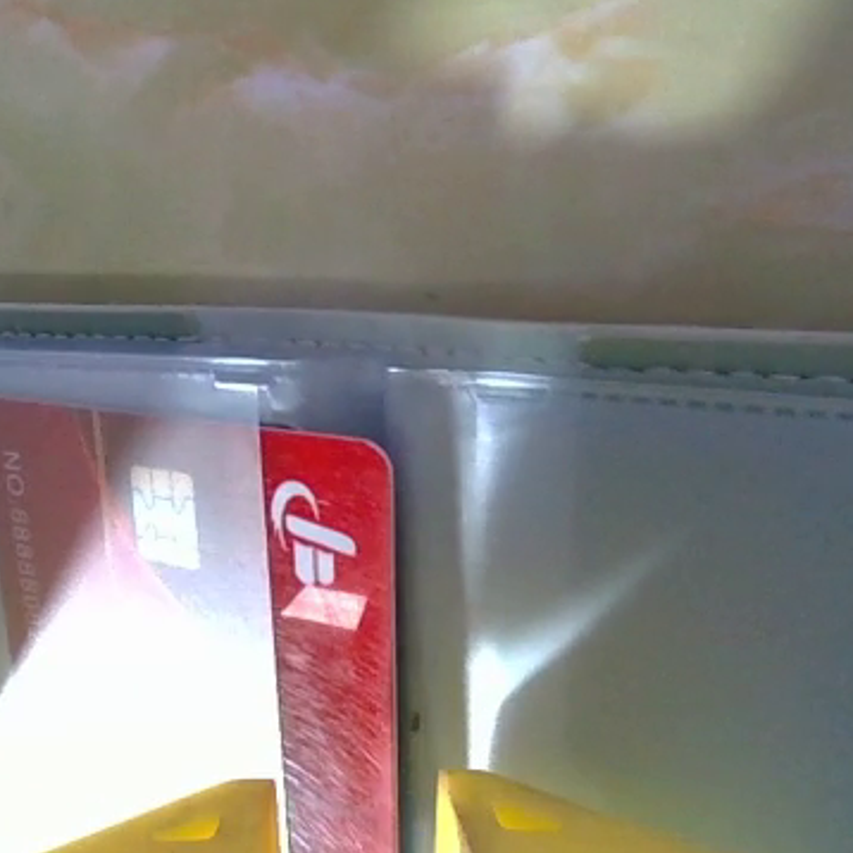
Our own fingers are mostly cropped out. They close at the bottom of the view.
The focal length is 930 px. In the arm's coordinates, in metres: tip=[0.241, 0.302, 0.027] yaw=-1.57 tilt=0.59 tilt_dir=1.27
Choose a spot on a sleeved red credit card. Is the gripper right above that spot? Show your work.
Sleeved red credit card: pixel (234, 537)
Where the gripper would land: (378, 798)
Offset right in the picture ≈ -0.016 m
Offset up in the picture ≈ 0.027 m
Picture right, in the arm's axes = (cos(yaw), sin(yaw)) = (cos(-1.57), sin(-1.57)) = (0.001, -1.000)
Picture up, in the arm's axes = (-sin(yaw), cos(yaw)) = (1.000, 0.001)
Move = offset right * picture right + offset up * picture up = -0.016 * (0.001, -1.000) + 0.027 * (1.000, 0.001) = (0.027, 0.016) m
New position = tip + move = (0.241, 0.302) + (0.027, 0.016) = (0.268, 0.318) m
Length of the move = sqrt(0.027^2 + 0.016^2) = 0.031 m
Lined up (within 0.02 m)? 0.031 >= 0.02, so no
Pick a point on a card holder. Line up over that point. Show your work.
Card holder: pixel (749, 592)
Where the gripper would land: (378, 798)
Offset right in the picture ≈ 0.033 m
Offset up in the picture ≈ 0.029 m
Picture right, in the arm's axes = (cos(yaw), sin(yaw)) = (cos(-1.57), sin(-1.57)) = (0.001, -1.000)
Picture up, in the arm's axes = (-sin(yaw), cos(yaw)) = (1.000, 0.001)
Move = offset right * picture right + offset up * picture up = 0.033 * (0.001, -1.000) + 0.029 * (1.000, 0.001) = (0.029, -0.033) m
New position = tip + move = (0.241, 0.302) + (0.029, -0.033) = (0.270, 0.269) m
Length of the move = sqrt(0.029^2 + (-0.033)^2) = 0.044 m
Lined up before the move (within 0.02 m)? 0.044 >= 0.02, so no
